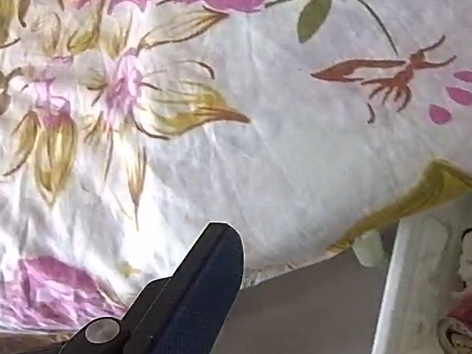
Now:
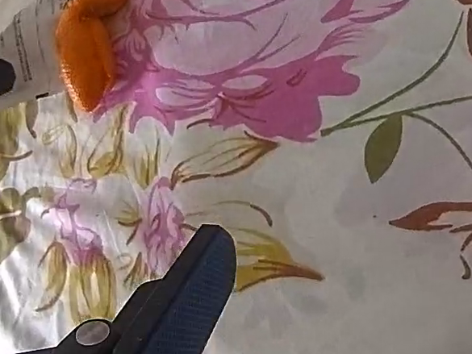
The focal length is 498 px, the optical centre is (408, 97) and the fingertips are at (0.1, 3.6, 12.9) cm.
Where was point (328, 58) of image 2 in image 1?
out of view
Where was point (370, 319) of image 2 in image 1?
[284, 156]
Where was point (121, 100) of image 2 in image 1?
out of view
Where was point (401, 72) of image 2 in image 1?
out of view
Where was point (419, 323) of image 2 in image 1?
[326, 160]
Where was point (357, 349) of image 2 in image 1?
[270, 183]
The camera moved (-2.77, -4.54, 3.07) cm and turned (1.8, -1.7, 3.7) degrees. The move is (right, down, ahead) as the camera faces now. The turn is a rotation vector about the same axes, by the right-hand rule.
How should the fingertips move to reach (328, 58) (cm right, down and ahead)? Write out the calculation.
In image 1: out of view, so can't triangulate
Estimated depth ≈ 20.5 cm
Right of the camera = (x - centre x) * depth / focal length = (328 - 408) * 20.5 / 498 = -3.3 cm
Down from the camera = (y - centre y) * depth / focal length = (58 - 97) * 20.5 / 498 = -1.6 cm
Offset = (right, down, depth) - fingertips = (-3.3, -1.6, 20.5) - (0.1, 3.6, 12.9) = (-3.4, -5.2, 7.6) cm
Would the fingertips close on that exact spot? no
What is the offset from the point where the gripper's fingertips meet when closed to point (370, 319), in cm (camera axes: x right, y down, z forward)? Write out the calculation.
In image 1: (284, 156)
Lens distortion: too large to triangulate
Estimated depth ≈ 16.0 cm
Right of the camera ≈ -1.3 cm
Down from the camera ≈ 7.7 cm
Offset = (right, down, depth) - fingertips = (-1.3, 7.7, 16.0) - (0.1, 3.6, 12.9) = (-1.4, 4.1, 3.1) cm
Would the fingertips close on that exact spot? no
